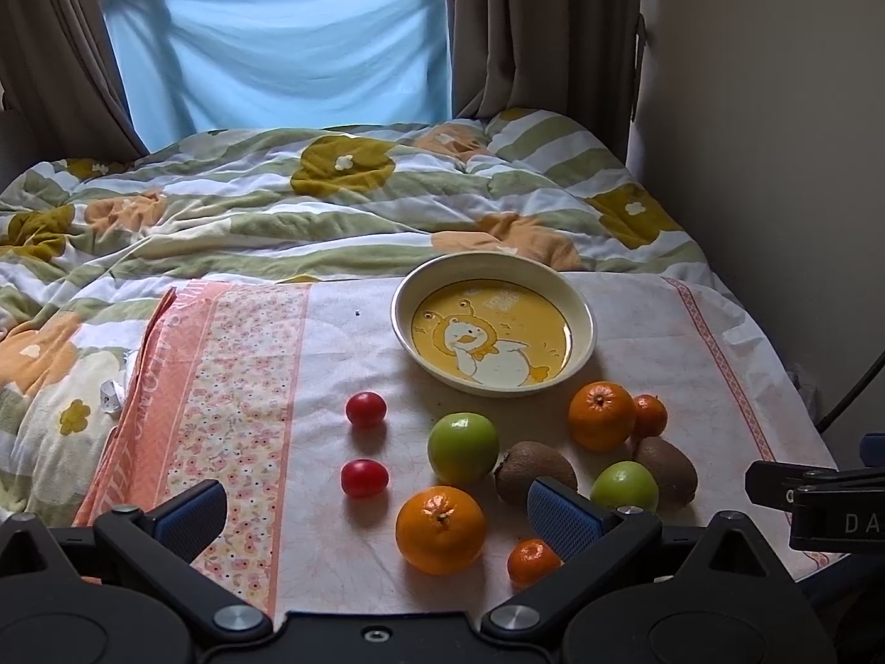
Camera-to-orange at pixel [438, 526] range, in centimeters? ~29.1 cm
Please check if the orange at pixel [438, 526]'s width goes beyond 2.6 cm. yes
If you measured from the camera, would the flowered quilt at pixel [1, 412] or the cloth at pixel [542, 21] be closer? the flowered quilt
